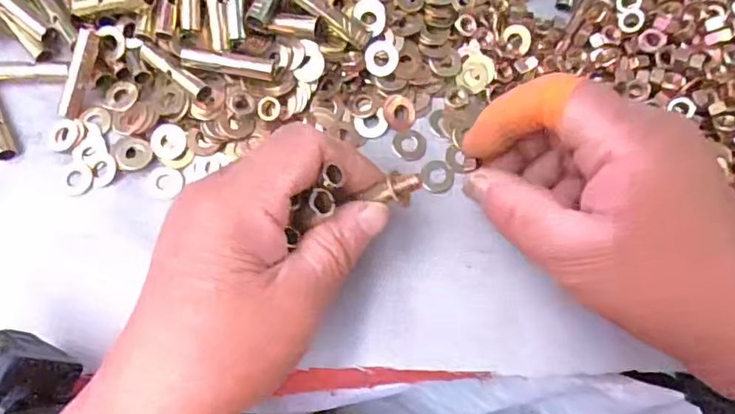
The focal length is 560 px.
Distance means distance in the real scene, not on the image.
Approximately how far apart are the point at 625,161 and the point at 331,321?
0.441 feet

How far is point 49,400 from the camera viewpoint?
0.209 metres

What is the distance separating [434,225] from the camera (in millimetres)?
270

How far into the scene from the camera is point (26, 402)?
204mm

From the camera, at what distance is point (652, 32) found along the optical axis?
286 millimetres

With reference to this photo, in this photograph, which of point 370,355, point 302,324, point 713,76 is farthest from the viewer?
point 713,76

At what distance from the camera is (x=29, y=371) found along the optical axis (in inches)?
8.13

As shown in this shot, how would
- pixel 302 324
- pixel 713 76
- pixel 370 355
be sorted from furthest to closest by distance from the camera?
pixel 713 76, pixel 370 355, pixel 302 324

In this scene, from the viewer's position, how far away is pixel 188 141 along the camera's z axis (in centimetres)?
27.5

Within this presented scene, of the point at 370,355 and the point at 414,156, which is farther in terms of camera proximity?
the point at 414,156

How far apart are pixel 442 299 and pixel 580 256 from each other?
7.5cm

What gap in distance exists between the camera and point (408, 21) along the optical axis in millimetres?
285

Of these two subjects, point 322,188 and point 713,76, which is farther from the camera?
point 713,76

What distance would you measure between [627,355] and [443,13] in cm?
18.6

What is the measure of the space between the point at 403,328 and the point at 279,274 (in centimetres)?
7.9

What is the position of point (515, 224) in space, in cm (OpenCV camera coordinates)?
(5.7, 0.7, 21.6)

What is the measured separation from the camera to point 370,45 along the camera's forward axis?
0.925 ft

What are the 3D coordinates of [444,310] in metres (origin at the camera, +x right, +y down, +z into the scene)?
(0.035, 0.047, 0.256)

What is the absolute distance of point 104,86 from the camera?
0.934 ft

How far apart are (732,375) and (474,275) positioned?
0.105 m

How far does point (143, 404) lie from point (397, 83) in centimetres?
18.5

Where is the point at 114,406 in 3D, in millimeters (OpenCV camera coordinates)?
(-81, 64, 181)

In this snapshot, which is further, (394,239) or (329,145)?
(394,239)
